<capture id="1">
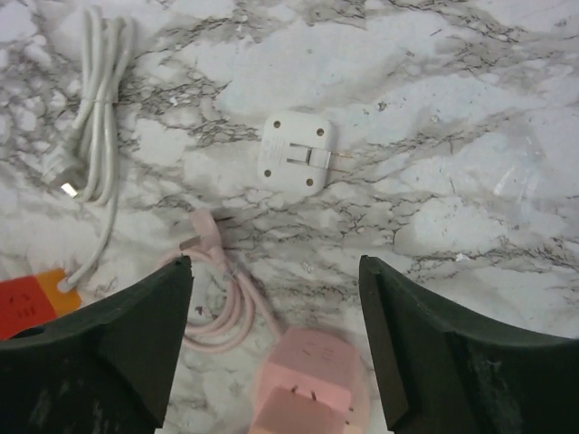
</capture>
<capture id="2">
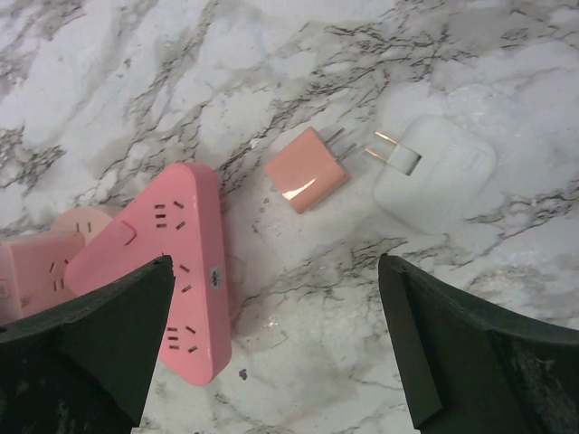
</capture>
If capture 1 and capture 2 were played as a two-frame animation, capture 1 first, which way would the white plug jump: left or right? right
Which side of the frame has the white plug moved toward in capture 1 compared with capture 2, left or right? left
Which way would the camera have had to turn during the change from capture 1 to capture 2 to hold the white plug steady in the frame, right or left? right
